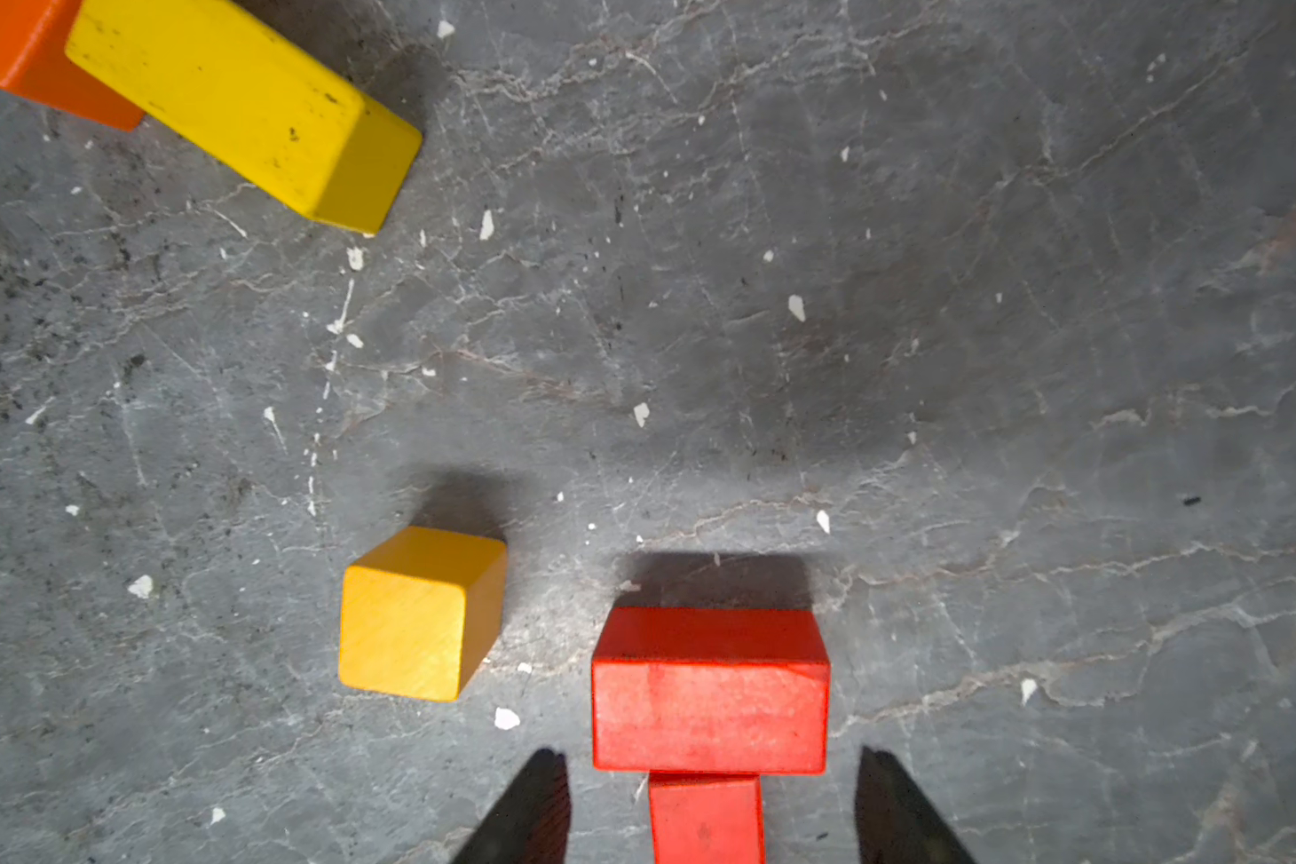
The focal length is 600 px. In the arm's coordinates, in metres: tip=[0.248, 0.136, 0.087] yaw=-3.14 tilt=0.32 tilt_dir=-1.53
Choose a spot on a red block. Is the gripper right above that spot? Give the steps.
Red block: at (707, 681)
Going straight down, the gripper lands at: (734, 580)
Error right in the picture ≈ -0.007 m
Error up in the picture ≈ -0.014 m
Picture right, in the arm's axes = (cos(yaw), sin(yaw)) = (cos(-3.14), sin(-3.14)) = (-1.000, -0.002)
Picture up, in the arm's axes = (-sin(yaw), cos(yaw)) = (0.002, -1.000)
Move = error right × picture right + error up × picture up = -0.007 × (-1.000, -0.002) + (-0.014) × (0.002, -1.000) = (0.007, 0.014) m
Goal = tip + move = (0.248, 0.136) + (0.007, 0.014) = (0.255, 0.150) m
Length of the move = √(0.007² + 0.014²) = 0.016 m
Lined up (within 0.02 m)? 0.016 < 0.02, so yes
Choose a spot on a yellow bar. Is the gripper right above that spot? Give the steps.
Yellow bar: at (162, 37)
Going straight down, the gripper lands at: (734, 580)
Error right in the picture ≈ -0.121 m
Error up in the picture ≈ 0.121 m
Picture right, in the arm's axes = (cos(yaw), sin(yaw)) = (cos(-3.14), sin(-3.14)) = (-1.000, -0.002)
Picture up, in the arm's axes = (-sin(yaw), cos(yaw)) = (0.002, -1.000)
Move = error right × picture right + error up × picture up = -0.121 × (-1.000, -0.002) + 0.121 × (0.002, -1.000) = (0.121, -0.121) m
Goal = tip + move = (0.248, 0.136) + (0.121, -0.121) = (0.369, 0.015) m
Length of the move = √(0.121² + (-0.121)²) = 0.171 m
Lined up (within 0.02 m)? 0.171 ≥ 0.02, so no
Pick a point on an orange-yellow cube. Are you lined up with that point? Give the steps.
Orange-yellow cube: at (423, 592)
Going straight down, the gripper lands at: (734, 580)
Error right in the picture ≈ -0.075 m
Error up in the picture ≈ 0.008 m (measured in the arm's xy plane; from this camera angle, the point appears below the landing spot)
Picture right, in the arm's axes = (cos(yaw), sin(yaw)) = (cos(-3.14), sin(-3.14)) = (-1.000, -0.002)
Picture up, in the arm's axes = (-sin(yaw), cos(yaw)) = (0.002, -1.000)
Move = error right × picture right + error up × picture up = -0.075 × (-1.000, -0.002) + 0.008 × (0.002, -1.000) = (0.075, -0.008) m
Goal = tip + move = (0.248, 0.136) + (0.075, -0.008) = (0.323, 0.128) m
Length of the move = √(0.075² + (-0.008)²) = 0.075 m
Lined up (within 0.02 m)? 0.075 ≥ 0.02, so no
